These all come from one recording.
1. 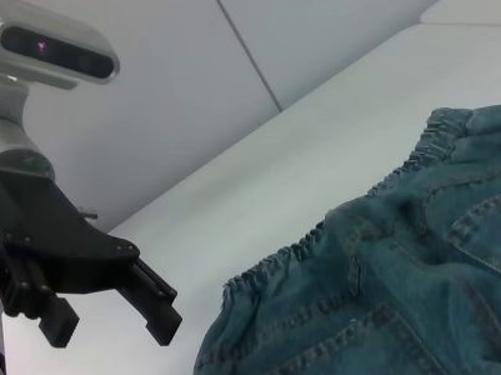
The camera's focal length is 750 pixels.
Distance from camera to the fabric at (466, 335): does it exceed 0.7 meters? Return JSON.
{"result": false}

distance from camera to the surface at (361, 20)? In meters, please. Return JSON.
{"result_m": 0.883}

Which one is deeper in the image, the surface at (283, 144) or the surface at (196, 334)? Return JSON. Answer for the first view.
{"result": "surface at (283, 144)"}

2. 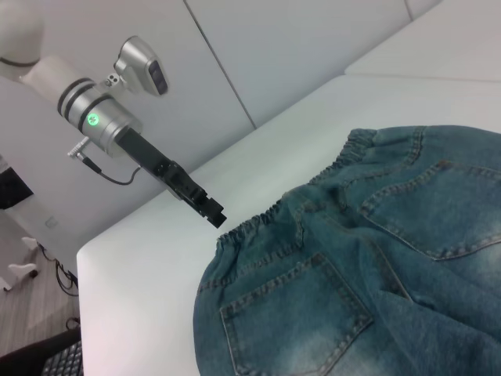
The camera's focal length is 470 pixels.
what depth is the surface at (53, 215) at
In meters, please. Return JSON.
{"result_m": 0.815}

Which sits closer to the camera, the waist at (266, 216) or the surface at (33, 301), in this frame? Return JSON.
{"result": "waist at (266, 216)"}

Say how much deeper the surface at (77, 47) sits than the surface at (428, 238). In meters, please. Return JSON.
{"result_m": 0.318}

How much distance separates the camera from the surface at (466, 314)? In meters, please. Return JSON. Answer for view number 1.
{"result_m": 0.388}

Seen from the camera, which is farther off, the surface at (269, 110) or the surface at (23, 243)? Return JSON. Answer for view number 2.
{"result": "surface at (23, 243)"}

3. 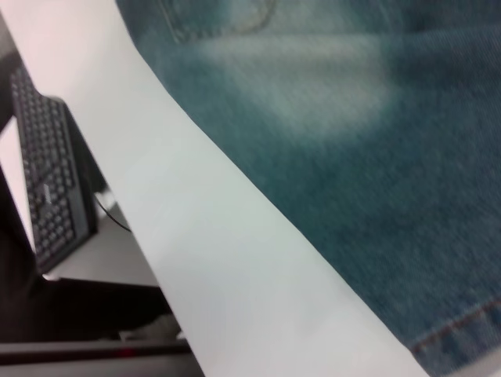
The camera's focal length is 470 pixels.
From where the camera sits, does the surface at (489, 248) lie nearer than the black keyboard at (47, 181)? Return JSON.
{"result": true}

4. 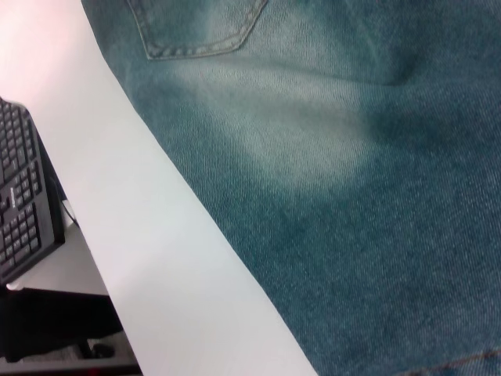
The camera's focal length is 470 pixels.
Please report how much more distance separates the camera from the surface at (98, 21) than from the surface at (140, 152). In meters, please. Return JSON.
{"result_m": 0.050}

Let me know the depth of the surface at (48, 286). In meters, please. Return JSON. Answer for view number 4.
{"result_m": 0.721}

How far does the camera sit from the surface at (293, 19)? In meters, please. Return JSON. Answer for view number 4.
{"result_m": 0.273}

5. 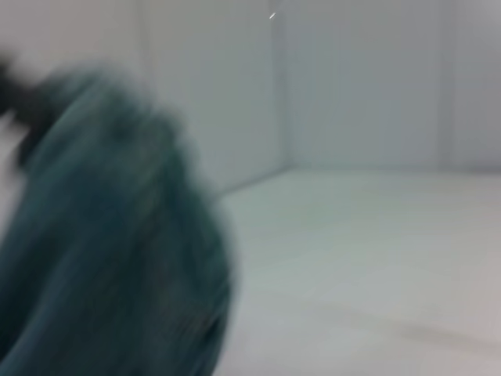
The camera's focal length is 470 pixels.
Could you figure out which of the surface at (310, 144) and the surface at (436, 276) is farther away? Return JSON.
{"result": "surface at (310, 144)"}

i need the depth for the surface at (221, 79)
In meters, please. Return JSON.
{"result_m": 0.878}

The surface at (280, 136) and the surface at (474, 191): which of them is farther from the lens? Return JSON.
{"result": "surface at (280, 136)"}

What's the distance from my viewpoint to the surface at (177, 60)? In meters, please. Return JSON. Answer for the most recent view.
{"result_m": 0.800}

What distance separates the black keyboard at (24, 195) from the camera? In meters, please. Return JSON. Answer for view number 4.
{"result_m": 0.695}

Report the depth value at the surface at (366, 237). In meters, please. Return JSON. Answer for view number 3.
{"result_m": 0.238}

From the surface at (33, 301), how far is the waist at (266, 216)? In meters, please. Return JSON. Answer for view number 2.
{"result_m": 2.558}

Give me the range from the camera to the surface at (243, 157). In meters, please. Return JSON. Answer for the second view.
{"result_m": 0.785}

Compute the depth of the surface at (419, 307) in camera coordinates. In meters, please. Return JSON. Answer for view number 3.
{"result_m": 0.217}

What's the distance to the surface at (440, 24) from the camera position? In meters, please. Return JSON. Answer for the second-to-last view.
{"result_m": 0.221}

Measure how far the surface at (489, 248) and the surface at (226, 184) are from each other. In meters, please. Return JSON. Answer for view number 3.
{"result_m": 0.155}

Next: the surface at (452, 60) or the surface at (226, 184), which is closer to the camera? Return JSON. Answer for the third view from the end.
{"result": "surface at (452, 60)"}

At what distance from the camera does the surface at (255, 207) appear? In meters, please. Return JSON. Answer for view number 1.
{"result_m": 0.697}

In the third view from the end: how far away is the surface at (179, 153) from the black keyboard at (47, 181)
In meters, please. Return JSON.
{"result_m": 0.510}

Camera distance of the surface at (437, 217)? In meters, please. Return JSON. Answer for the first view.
{"result_m": 0.498}

